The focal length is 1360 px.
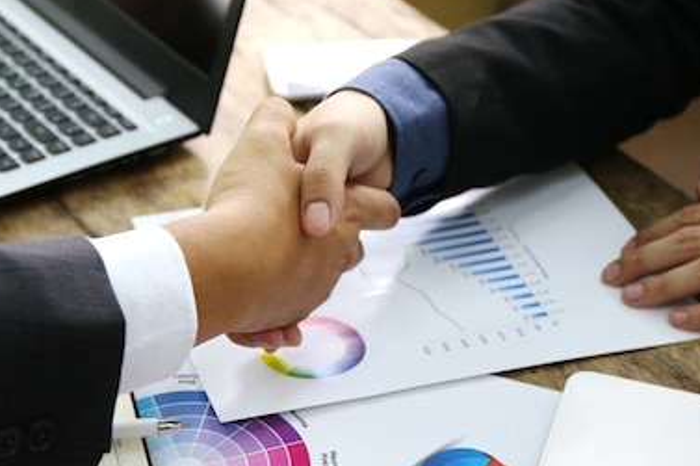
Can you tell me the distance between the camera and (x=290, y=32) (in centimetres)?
136

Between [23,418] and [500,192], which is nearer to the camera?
[23,418]

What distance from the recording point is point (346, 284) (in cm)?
104

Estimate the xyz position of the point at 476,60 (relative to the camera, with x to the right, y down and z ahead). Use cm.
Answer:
(11, -14, 114)

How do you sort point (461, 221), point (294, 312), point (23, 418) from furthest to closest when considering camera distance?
point (461, 221) → point (294, 312) → point (23, 418)

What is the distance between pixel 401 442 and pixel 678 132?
2004 millimetres

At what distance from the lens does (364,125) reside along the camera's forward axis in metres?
1.06

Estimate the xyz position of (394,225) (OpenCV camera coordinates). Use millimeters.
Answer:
(35, -6, 1063)

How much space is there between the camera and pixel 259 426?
901 mm

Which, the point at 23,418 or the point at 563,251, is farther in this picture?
the point at 563,251

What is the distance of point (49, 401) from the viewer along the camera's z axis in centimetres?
80

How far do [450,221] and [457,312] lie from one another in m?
0.13

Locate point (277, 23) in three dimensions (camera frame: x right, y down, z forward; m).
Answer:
(-0.07, -0.21, 1.38)

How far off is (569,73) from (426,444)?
0.42 meters

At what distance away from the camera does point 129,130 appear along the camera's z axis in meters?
1.16

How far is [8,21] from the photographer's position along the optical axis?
1.29 meters

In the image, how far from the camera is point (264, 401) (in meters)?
0.92

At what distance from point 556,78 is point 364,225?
0.82ft

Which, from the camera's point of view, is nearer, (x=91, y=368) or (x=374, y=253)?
(x=91, y=368)

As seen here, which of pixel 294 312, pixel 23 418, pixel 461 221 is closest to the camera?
pixel 23 418

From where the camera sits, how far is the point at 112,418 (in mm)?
827

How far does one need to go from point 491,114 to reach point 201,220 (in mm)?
314
